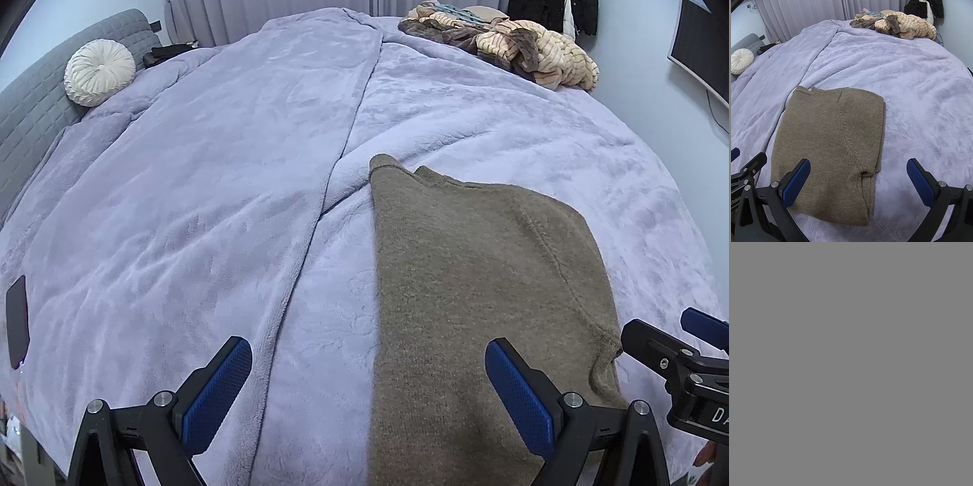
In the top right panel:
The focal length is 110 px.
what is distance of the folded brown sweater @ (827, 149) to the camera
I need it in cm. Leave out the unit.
18.3
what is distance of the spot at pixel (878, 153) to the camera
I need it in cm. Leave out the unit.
17.0
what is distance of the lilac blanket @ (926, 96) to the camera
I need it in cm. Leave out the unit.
25.0
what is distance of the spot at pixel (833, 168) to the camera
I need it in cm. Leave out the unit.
16.6
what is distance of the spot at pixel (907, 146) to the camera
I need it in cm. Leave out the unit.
18.8
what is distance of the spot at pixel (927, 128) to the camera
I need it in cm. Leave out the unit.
20.0
